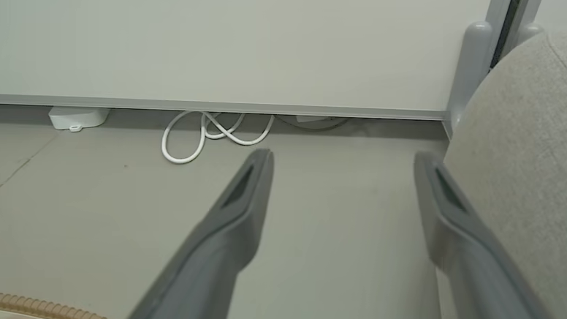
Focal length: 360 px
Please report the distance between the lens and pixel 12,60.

about 0.668 m

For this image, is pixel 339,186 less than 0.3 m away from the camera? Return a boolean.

false

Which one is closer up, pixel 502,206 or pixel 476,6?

pixel 502,206

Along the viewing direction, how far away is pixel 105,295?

about 0.493 m

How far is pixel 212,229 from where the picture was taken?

about 0.082 m

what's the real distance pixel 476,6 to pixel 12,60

about 0.763 m

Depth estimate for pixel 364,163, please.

about 0.635 m

